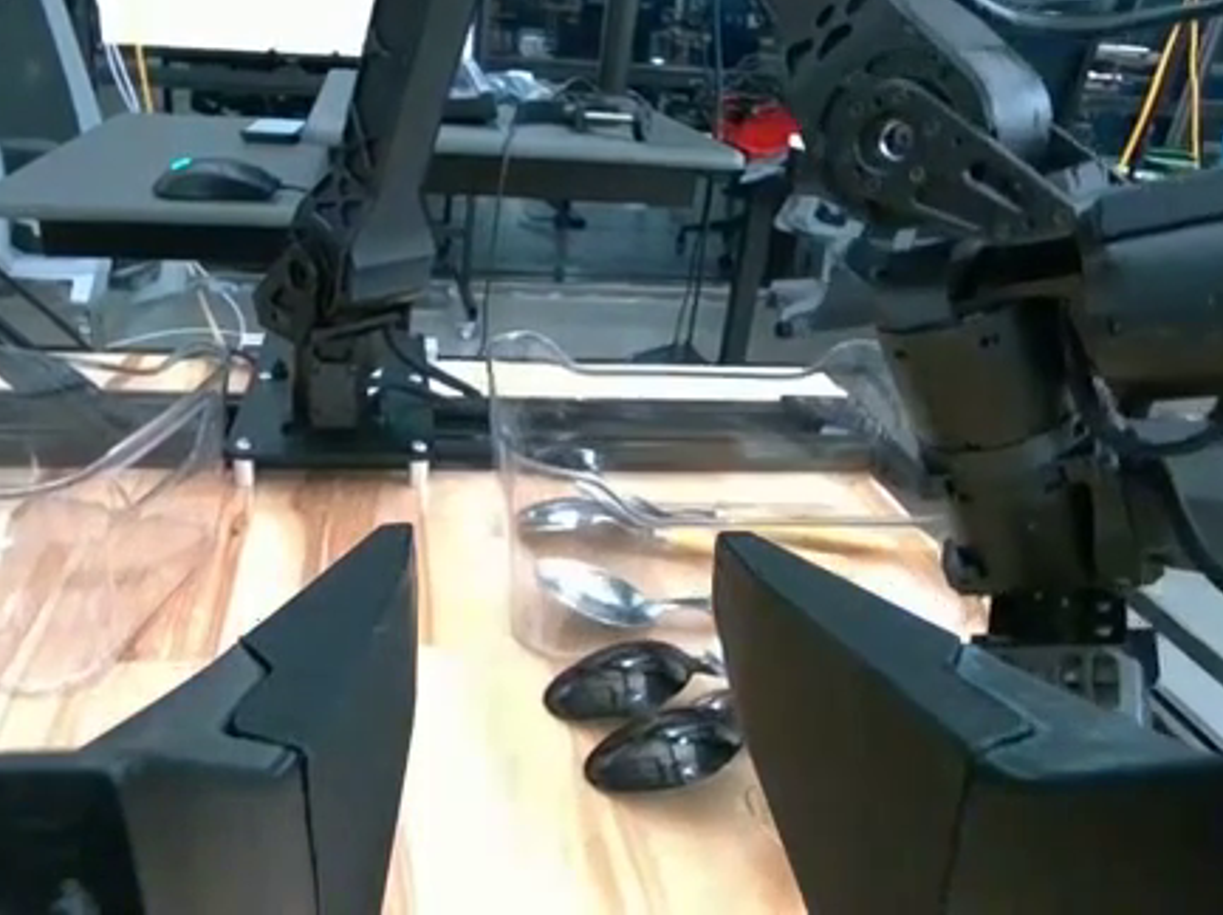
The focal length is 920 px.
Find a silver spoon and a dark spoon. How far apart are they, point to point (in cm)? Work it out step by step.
Silver spoon: at (588, 588), depth ≈ 45.3 cm
Dark spoon: at (676, 744), depth ≈ 36.2 cm
Difference across the image ≈ 5.1 cm
Depth difference = 45.3 - 36.2 = 9.1 cm
Total distance = √(difference across the image² + depth difference²) = √(5.1² + 9.1²) = 10.4 cm
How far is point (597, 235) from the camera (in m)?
3.532
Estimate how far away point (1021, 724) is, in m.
0.062
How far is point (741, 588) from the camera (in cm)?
9.6
